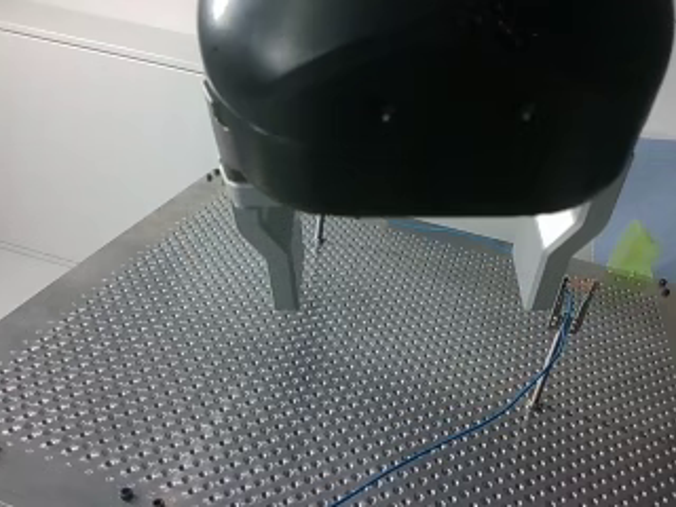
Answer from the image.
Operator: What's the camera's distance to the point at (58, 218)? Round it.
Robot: 195 centimeters.
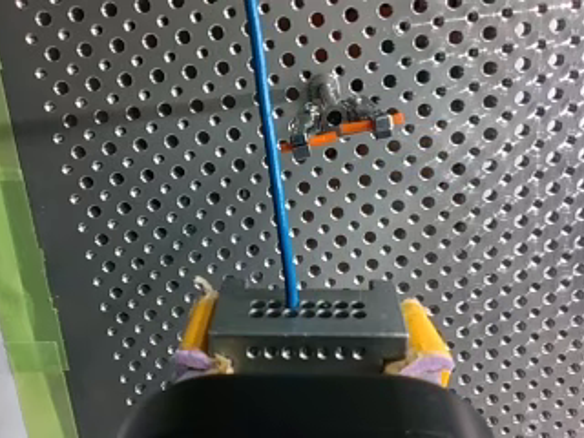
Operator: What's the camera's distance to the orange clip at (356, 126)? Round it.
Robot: 18 centimeters.
